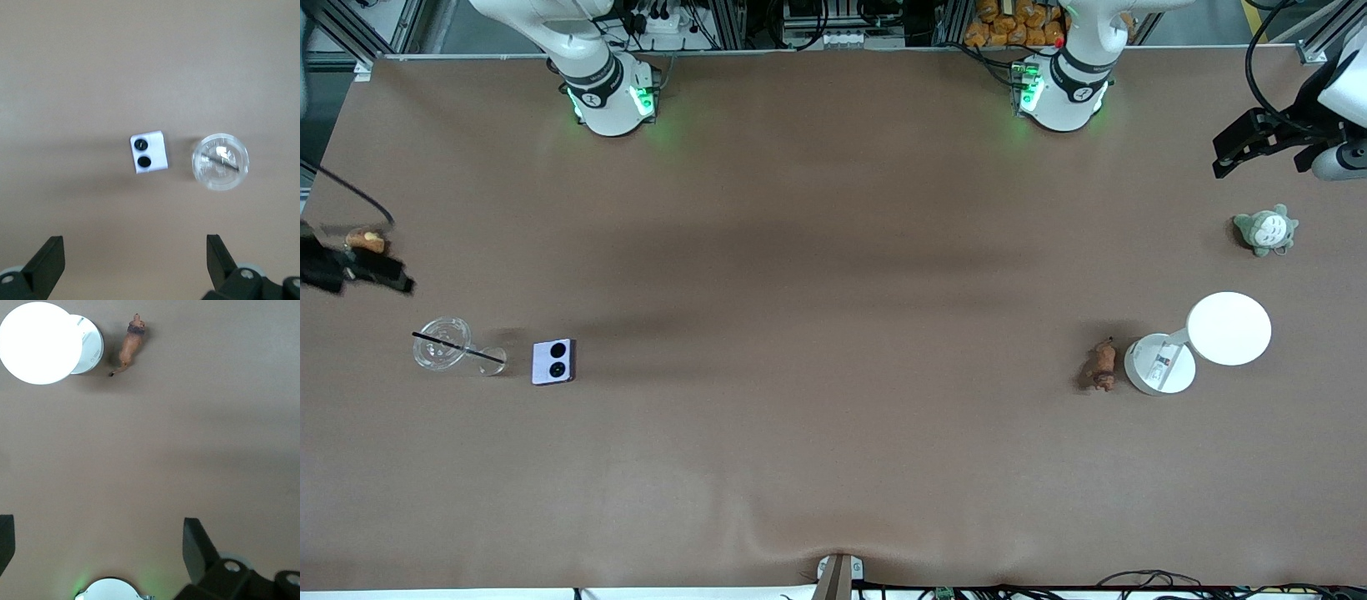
how much further does the gripper need to advance to be level with the reddish-brown lion statue near <131, 348>

roughly 40.4 cm

Give the lateral move that would center the gripper on the reddish-brown lion statue near <131, 348>.

3.7 cm right

In the gripper's own frame, what's the up/down move from the current aim to the reddish-brown lion statue near <131, 348>?

17.5 cm up

